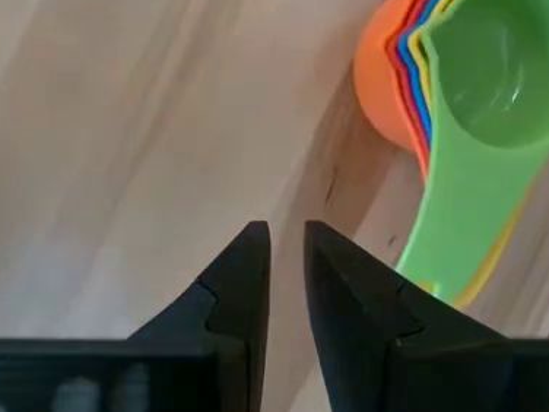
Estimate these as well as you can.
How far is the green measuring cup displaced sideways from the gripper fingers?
9.3 centimeters to the right.
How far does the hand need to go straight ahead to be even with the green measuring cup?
Approximately 9.4 centimeters.
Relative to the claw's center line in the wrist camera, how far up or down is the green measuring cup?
3.6 centimeters up.
